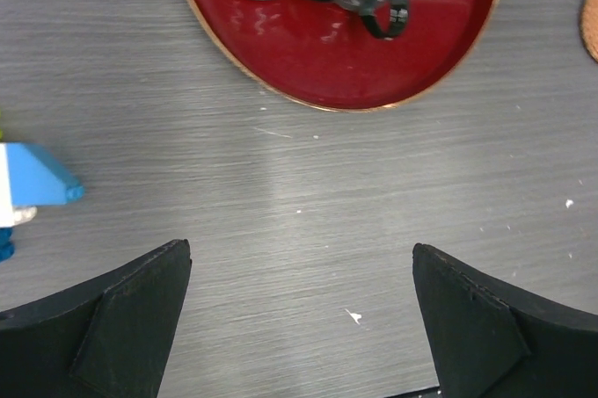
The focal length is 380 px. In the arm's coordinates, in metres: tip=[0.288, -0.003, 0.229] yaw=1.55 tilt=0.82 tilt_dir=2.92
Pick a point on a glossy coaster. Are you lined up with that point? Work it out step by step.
Glossy coaster: pixel (297, 41)
Spot straight below the gripper: (257, 203)
Error right in the picture ≈ 0.038 m
Error up in the picture ≈ 0.148 m
Picture right, in the arm's axes = (cos(yaw), sin(yaw)) = (cos(1.55), sin(1.55)) = (0.021, 1.000)
Picture up, in the arm's axes = (-sin(yaw), cos(yaw)) = (-1.000, 0.021)
Move = error right × picture right + error up × picture up = 0.038 × (0.021, 1.000) + 0.148 × (-1.000, 0.021) = (-0.147, 0.041) m
New position = tip + move = (0.288, -0.003) + (-0.147, 0.041) = (0.141, 0.038) m
Length of the move = √((-0.147)² + 0.041²) = 0.153 m
Lined up (within 0.02 m)? 0.153 ≥ 0.02, so no
